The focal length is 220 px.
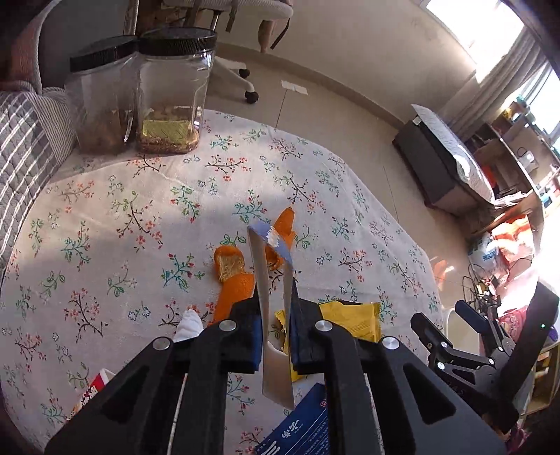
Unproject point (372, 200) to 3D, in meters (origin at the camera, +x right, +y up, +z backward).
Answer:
(0.186, 0.060, -0.384)

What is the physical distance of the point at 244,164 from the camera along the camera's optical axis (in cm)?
28.5

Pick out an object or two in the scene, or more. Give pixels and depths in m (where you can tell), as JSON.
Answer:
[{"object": "floral tablecloth", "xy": [147, 210], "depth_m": 0.208}, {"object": "white tissue", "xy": [189, 326], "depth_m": 0.153}, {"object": "blue-and-white packet", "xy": [261, 277]}]

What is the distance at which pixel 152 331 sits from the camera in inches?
6.20

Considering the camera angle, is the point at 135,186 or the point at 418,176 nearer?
the point at 135,186

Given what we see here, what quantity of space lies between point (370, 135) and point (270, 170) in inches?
45.12

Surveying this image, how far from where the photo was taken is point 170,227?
21.0cm

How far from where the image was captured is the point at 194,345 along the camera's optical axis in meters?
0.07

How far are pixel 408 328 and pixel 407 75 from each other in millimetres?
1748

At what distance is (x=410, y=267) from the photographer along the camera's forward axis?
30.4 centimetres

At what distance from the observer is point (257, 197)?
0.875ft

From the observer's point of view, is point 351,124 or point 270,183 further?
point 351,124

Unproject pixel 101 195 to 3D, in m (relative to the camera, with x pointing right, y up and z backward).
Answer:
(-0.208, 0.044, -0.193)

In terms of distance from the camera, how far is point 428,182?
0.97m

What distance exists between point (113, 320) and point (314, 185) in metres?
0.31

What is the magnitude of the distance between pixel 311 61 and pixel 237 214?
61.24 inches

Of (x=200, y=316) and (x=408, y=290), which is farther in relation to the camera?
(x=408, y=290)

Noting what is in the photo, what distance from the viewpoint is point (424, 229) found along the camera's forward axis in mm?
865
